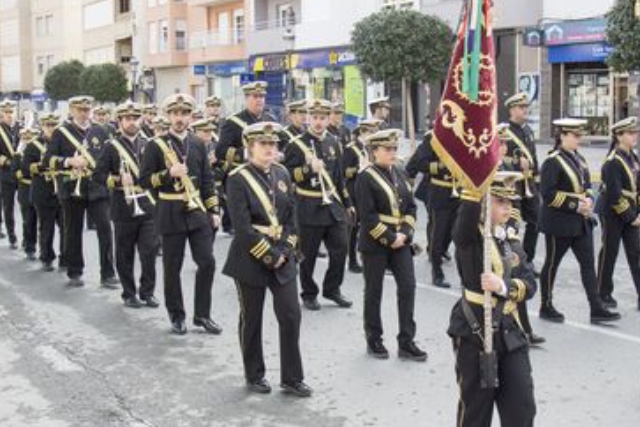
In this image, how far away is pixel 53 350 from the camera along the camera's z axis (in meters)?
7.89

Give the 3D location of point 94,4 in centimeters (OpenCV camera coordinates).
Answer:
(-1528, -1420, 6564)

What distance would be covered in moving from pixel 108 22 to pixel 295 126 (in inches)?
2191

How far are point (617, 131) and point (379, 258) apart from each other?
2550 mm

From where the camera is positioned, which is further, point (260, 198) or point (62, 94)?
point (62, 94)

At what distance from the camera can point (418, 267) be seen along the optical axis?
1112 centimetres

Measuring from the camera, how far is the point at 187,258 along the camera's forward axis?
41.4 feet

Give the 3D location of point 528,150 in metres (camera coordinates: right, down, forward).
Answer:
(2.22, -0.67, 10.09)

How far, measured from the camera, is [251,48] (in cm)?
4521

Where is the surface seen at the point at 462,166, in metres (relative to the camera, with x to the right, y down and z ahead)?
(0.70, -0.23, 4.67)

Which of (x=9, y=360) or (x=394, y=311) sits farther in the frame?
(x=394, y=311)

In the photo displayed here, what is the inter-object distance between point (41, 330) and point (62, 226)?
2845 millimetres

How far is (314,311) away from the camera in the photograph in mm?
9120

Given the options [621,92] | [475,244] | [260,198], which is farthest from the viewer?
[621,92]

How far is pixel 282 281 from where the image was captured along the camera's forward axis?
21.6 ft

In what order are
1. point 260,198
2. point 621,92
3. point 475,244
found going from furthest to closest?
1. point 621,92
2. point 260,198
3. point 475,244

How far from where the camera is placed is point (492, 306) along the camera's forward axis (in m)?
4.71

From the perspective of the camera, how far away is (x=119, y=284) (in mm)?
10635

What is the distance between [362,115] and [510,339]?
33618 mm

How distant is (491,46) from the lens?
4639mm

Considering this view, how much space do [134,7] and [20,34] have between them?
75.8 ft

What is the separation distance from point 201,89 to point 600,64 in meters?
27.3

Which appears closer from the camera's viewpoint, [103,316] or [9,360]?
[9,360]
